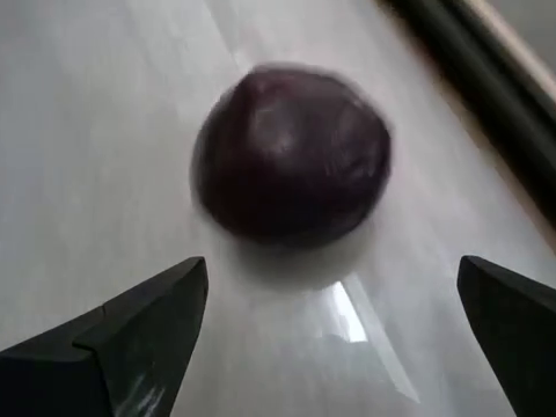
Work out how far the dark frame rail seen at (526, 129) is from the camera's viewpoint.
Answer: 17.2 centimeters
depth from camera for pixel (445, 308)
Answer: 15.0 centimeters
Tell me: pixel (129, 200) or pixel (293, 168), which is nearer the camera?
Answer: pixel (293, 168)
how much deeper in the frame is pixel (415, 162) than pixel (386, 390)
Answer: 4.4 centimeters
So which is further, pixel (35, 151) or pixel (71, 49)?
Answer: pixel (71, 49)
